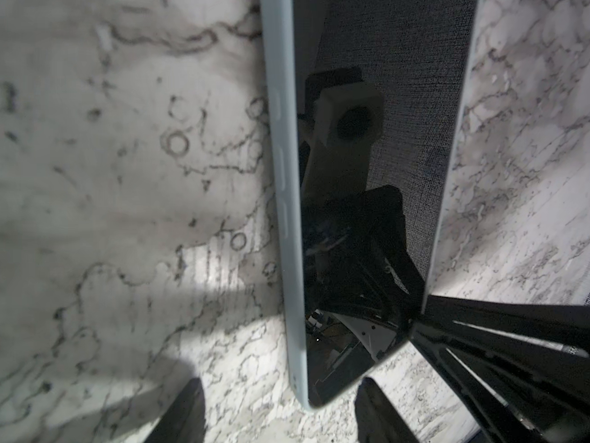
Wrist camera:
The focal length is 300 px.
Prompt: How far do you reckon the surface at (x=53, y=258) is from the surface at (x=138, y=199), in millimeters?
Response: about 20 mm

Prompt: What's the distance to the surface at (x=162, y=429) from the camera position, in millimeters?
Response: about 71 mm

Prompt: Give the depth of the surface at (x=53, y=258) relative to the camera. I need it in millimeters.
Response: about 61 mm

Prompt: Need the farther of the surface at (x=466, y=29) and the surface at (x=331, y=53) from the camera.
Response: the surface at (x=466, y=29)

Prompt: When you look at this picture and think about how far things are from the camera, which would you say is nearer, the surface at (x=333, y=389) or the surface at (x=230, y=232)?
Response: the surface at (x=230, y=232)

